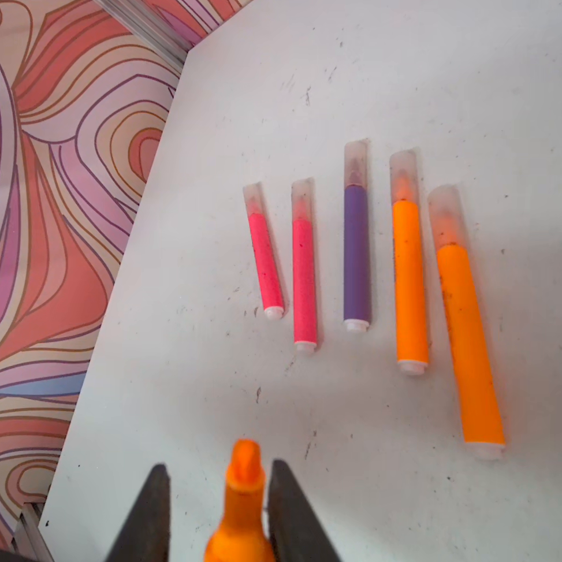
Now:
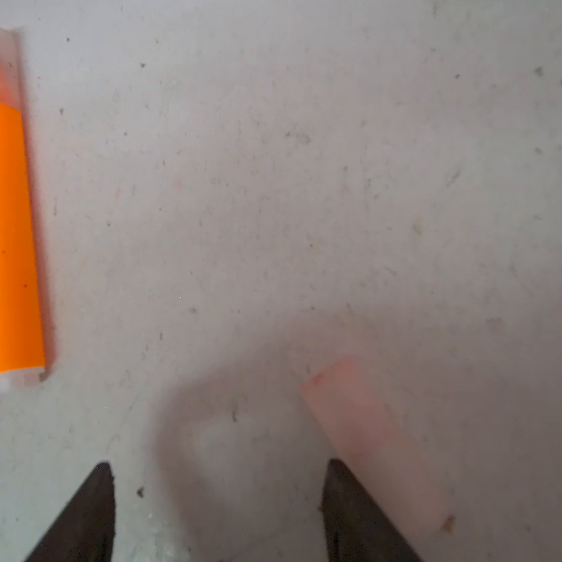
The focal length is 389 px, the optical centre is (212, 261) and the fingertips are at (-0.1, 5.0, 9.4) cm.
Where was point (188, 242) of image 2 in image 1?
out of view
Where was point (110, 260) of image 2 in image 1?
out of view
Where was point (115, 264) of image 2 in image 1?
out of view
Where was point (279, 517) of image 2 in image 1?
out of view
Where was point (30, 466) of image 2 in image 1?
[488, 514]
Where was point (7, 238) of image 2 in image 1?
[474, 346]
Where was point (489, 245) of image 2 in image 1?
out of view
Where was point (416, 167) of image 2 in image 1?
out of view
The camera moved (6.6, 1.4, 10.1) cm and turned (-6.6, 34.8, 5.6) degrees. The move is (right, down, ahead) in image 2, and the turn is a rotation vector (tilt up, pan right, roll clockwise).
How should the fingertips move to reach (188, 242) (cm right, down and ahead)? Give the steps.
Match in image 1: out of view, so can't triangulate
Estimated depth ~ 12.2 cm
Right of the camera = (x - centre x) * depth / focal length = (188 - 212) * 12.2 / 389 = -0.8 cm
Down from the camera = (y - centre y) * depth / focal length = (242 - 261) * 12.2 / 389 = -0.6 cm
Offset = (right, down, depth) - fingertips = (-0.8, -0.6, 12.2) - (-0.1, 5.0, 9.4) = (-0.7, -5.6, 2.8) cm
If I closed now, would that point be between the fingertips? no
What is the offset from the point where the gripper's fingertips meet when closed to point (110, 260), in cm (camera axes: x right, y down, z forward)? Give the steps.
Match in image 1: out of view, so can't triangulate
Estimated depth ~ 13.0 cm
Right of the camera = (x - centre x) * depth / focal length = (110 - 212) * 13.0 / 389 = -3.4 cm
Down from the camera = (y - centre y) * depth / focal length = (260 - 261) * 13.0 / 389 = 0.0 cm
Offset = (right, down, depth) - fingertips = (-3.4, 0.0, 13.0) - (-0.1, 5.0, 9.4) = (-3.3, -5.0, 3.6) cm
If I closed now, would that point be between the fingertips? no
